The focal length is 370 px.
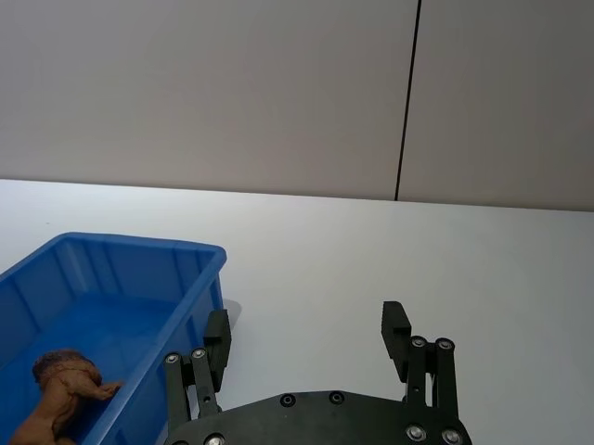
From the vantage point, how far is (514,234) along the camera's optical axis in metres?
0.47

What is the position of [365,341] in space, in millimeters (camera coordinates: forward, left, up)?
(333, -63, -109)

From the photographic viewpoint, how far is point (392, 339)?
0.525 feet

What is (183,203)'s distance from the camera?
1.846 feet

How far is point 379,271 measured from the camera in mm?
420

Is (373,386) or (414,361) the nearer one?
(414,361)

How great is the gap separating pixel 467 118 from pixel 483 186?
0.364 feet

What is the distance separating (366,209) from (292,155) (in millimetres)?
139

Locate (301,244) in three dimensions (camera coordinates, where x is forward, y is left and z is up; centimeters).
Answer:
(46.7, -0.7, -2.7)

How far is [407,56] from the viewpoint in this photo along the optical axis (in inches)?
18.46

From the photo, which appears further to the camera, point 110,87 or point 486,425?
point 110,87

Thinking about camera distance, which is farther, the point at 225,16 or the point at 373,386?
the point at 225,16

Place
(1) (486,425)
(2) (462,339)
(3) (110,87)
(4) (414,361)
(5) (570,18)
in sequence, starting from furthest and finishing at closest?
1. (3) (110,87)
2. (5) (570,18)
3. (2) (462,339)
4. (1) (486,425)
5. (4) (414,361)

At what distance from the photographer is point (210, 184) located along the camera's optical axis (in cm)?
60.6

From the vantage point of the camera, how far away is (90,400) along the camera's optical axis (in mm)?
275

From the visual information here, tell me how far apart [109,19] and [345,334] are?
510mm

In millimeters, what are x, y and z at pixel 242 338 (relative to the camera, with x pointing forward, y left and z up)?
(338, 49, -108)

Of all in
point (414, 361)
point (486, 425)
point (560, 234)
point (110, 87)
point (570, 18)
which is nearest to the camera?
point (414, 361)

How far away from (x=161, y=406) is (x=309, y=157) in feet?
1.30

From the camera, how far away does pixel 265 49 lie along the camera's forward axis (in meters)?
0.49

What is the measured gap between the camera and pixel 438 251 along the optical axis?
44.7cm

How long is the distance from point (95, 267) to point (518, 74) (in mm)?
546

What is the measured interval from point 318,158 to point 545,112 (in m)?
0.31
